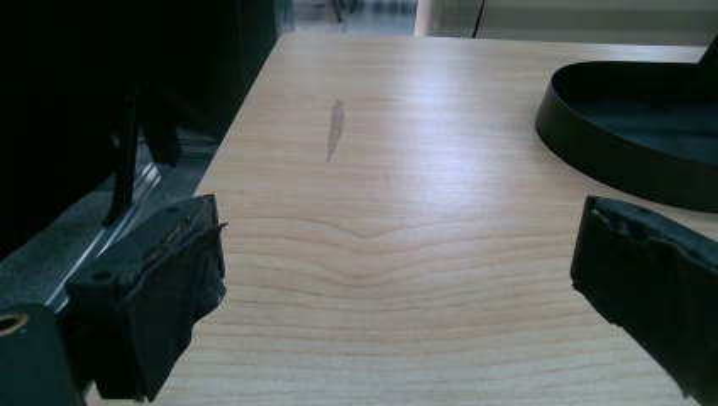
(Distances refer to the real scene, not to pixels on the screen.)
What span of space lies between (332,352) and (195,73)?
48.13 inches

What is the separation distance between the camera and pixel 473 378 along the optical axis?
0.426 ft

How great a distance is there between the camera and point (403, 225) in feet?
0.621

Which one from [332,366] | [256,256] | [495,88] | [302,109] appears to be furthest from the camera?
[495,88]

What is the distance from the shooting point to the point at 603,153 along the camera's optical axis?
0.218 m

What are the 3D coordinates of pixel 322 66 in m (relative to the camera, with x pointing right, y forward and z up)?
(-0.036, 0.358, 0.133)

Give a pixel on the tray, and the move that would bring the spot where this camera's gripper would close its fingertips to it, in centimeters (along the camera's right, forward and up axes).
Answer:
[629, 127], offset (19.2, 15.8, 6.4)

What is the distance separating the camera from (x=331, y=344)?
13.8 centimetres

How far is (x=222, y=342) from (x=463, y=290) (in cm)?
10.0

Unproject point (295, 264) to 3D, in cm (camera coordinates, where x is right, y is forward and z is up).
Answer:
(-2.9, 16.7, -2.8)

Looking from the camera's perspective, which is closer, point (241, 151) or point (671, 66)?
point (241, 151)

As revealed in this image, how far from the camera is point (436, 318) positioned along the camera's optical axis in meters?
0.148

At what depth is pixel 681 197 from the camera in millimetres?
203

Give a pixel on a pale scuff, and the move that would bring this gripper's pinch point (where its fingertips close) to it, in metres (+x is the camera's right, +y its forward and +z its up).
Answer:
(336, 127), offset (-0.026, 0.152, 0.062)

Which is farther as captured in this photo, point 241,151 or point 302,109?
point 302,109

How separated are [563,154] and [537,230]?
0.273 ft

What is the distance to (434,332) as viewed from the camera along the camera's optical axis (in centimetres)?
14.3

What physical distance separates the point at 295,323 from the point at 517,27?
153.8 centimetres

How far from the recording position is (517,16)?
134.1cm
